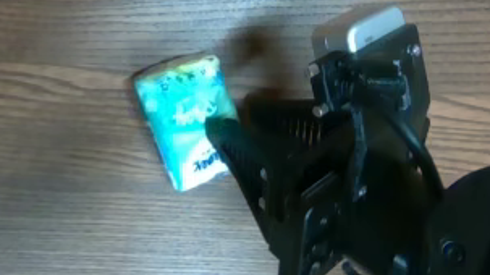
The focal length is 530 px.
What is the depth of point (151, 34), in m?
0.333
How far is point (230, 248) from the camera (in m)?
0.358
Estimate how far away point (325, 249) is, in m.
0.248
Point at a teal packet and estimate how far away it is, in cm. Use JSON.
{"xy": [180, 88], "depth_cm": 31.0}
